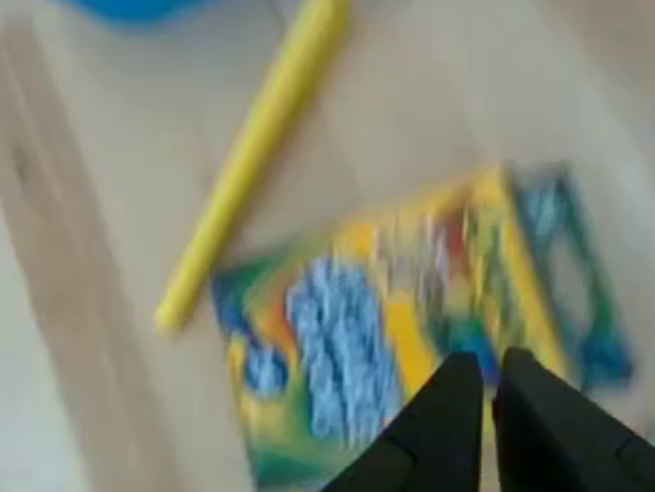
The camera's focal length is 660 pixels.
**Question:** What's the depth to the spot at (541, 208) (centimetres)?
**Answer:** 20.0 cm

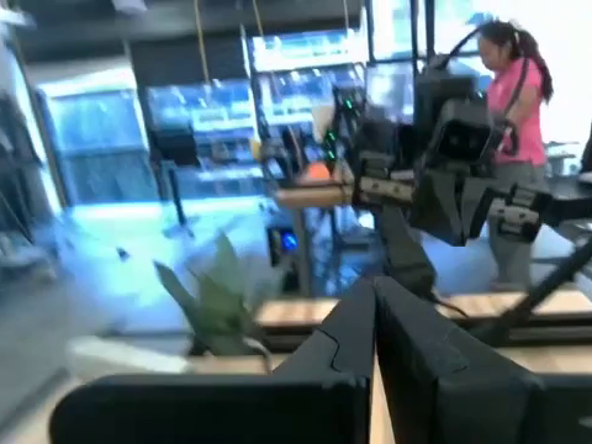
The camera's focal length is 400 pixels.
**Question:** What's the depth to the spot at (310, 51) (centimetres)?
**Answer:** 391.1 cm

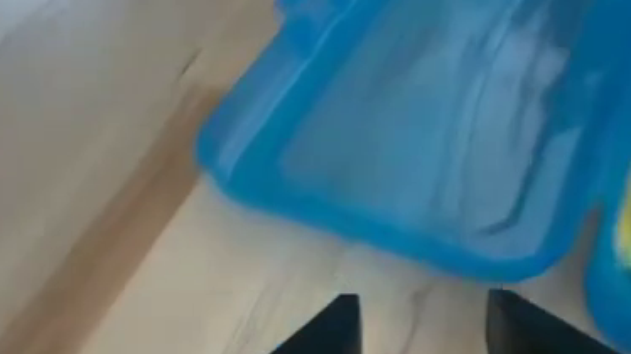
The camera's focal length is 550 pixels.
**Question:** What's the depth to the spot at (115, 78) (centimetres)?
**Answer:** 26.3 cm

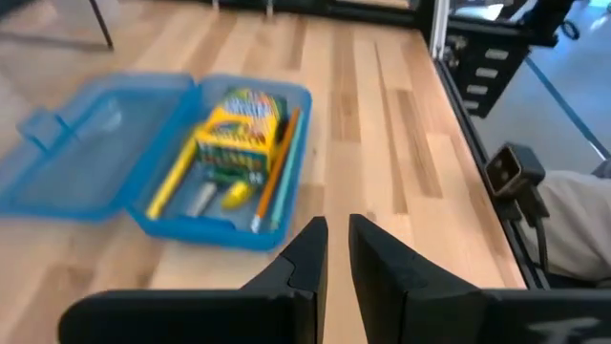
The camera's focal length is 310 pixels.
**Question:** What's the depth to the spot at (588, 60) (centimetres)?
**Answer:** 280.1 cm

